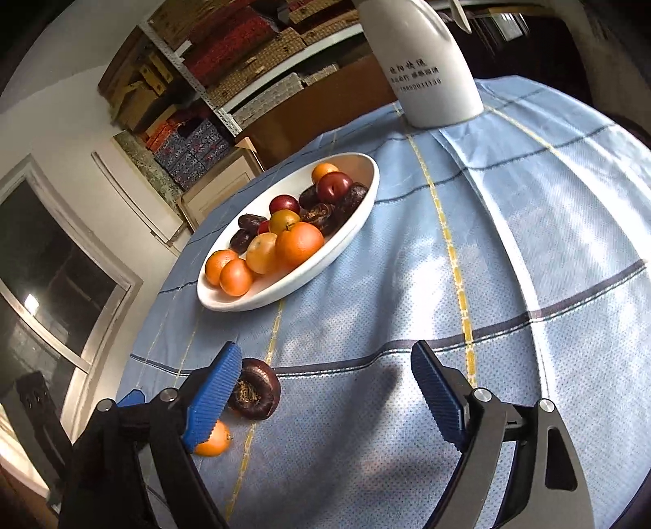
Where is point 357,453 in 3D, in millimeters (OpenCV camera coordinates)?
(16, 96, 112)

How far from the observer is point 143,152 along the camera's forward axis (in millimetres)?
1168

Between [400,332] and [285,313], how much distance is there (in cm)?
11.2

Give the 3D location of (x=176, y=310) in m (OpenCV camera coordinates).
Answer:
(-0.267, 0.059, 0.383)

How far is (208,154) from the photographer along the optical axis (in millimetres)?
1247

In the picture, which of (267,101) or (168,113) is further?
(168,113)

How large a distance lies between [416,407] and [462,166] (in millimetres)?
232

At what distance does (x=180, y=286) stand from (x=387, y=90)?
1097mm

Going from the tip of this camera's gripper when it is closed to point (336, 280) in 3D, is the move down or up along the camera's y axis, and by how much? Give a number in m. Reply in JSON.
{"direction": "up", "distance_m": 0.034}

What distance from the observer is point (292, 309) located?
22.0 centimetres

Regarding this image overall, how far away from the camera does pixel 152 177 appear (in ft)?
4.067

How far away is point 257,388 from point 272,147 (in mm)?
1232

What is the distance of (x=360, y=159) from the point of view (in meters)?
0.276

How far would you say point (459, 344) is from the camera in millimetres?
124

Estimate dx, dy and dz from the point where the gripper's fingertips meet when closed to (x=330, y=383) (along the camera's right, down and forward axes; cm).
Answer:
(0.1, 3.3, 2.5)

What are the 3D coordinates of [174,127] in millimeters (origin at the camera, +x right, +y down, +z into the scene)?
(-962, -942, 1148)

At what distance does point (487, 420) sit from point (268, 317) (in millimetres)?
205

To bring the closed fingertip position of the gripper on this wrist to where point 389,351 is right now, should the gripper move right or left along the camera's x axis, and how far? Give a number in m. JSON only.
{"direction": "right", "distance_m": 0.035}

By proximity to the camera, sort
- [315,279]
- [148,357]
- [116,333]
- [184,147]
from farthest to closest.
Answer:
[184,147] > [116,333] > [148,357] > [315,279]

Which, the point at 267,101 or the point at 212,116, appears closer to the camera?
the point at 267,101

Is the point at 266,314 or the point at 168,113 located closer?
the point at 266,314

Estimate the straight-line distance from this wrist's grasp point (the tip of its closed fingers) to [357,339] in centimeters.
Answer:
4.1

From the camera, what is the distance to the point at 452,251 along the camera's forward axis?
6.51 inches

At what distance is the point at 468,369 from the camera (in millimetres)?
112

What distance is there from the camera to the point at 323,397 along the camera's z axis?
149 millimetres

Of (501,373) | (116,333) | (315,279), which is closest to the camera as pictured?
(501,373)

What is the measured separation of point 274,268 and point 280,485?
0.194m
